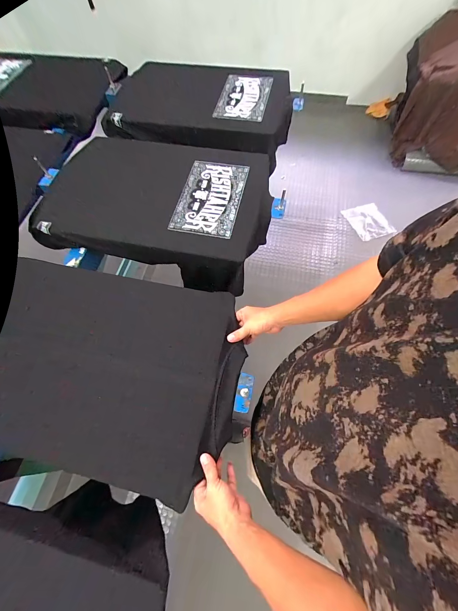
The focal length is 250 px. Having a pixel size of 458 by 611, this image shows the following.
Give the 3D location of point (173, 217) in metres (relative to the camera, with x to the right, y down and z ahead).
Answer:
(-0.149, -0.238, 0.664)

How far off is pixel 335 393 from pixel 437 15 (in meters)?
2.84

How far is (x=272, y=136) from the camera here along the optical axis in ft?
2.71

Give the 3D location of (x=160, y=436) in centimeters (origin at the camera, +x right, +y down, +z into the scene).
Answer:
(-13.1, 24.9, 46.7)

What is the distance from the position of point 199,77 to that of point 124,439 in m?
1.26

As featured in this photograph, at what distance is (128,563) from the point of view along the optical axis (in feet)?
1.34

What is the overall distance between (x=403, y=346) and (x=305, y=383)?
15.1 cm

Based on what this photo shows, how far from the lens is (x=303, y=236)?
1.66 m

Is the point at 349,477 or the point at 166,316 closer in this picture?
the point at 349,477

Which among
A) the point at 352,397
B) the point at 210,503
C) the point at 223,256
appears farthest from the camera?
the point at 223,256

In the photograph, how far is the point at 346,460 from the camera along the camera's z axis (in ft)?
0.69

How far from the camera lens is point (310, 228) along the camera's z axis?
1.68 meters

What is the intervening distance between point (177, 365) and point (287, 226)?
144.2 centimetres

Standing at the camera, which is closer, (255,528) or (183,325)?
(255,528)

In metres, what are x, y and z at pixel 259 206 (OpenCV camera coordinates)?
(0.095, -0.303, 0.754)

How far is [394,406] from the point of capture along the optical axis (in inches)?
7.61

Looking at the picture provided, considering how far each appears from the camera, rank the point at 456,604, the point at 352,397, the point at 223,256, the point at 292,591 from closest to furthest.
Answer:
the point at 456,604, the point at 352,397, the point at 292,591, the point at 223,256

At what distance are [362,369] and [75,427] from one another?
50.6 cm

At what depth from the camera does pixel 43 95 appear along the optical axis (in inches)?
30.60

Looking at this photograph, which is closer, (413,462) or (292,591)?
(413,462)

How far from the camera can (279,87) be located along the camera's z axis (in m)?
0.82

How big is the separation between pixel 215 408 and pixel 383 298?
36.3cm

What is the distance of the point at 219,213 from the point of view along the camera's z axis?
67.1cm
